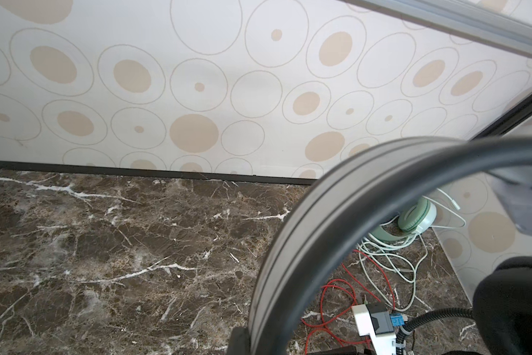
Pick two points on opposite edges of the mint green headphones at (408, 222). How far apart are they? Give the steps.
Physical size ≈ 17.0 cm
Edges: (381, 241), (435, 206)
Apparent size = √((435 − 381)² + (241 − 206)²) = 64 px
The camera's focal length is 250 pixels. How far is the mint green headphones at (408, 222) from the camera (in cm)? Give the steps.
Depth = focal length × physical size ÷ apparent size = 250 × 17.0 ÷ 64 = 66.4 cm
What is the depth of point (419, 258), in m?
0.676
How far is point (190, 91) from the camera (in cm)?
45.7
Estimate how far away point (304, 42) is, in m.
0.414
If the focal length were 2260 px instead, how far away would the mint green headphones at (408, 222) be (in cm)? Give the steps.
Depth = focal length × physical size ÷ apparent size = 2260 × 17.0 ÷ 64 = 600.3 cm
